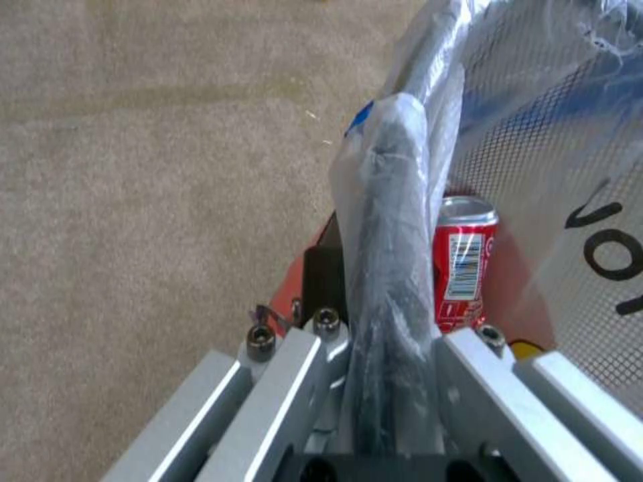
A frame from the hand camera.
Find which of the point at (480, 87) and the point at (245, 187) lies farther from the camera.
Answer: The point at (245, 187).
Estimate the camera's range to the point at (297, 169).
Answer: 59.8 centimeters.
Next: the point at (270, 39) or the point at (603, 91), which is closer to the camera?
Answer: The point at (603, 91).
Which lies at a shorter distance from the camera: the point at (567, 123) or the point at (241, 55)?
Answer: The point at (567, 123).
